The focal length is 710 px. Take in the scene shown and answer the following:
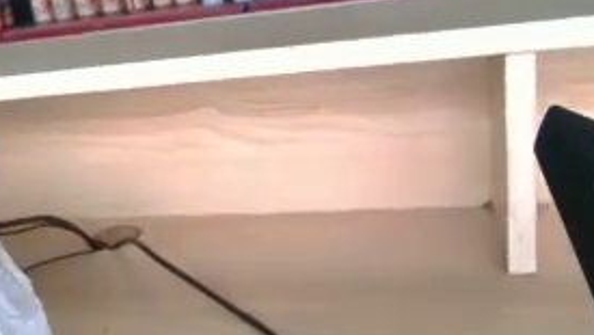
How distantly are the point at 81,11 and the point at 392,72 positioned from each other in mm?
1602

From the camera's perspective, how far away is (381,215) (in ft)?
1.90

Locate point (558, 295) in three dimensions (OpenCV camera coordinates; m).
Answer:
(0.162, 0.080, 0.463)

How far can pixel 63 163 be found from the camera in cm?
62.7

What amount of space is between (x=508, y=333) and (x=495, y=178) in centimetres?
12.3

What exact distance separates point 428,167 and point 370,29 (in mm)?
138

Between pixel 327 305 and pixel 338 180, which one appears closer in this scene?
pixel 327 305

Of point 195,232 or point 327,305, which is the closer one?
point 327,305

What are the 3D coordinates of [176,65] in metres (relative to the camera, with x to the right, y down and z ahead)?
(-0.083, -0.068, 0.470)

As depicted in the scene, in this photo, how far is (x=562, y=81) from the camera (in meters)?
0.52

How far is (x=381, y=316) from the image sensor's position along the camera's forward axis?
462 millimetres

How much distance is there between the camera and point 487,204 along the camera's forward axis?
0.57 m

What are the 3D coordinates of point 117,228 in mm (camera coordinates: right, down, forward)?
(-162, 55, 618)

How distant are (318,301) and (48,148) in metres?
0.30

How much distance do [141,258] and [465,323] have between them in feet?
0.85

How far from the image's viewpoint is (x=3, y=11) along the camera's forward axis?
194.1 cm

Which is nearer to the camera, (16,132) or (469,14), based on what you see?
(469,14)

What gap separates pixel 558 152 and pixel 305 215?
0.48m

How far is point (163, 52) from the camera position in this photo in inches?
19.48

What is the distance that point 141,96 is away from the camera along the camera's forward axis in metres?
0.59

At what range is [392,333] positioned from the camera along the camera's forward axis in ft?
1.46
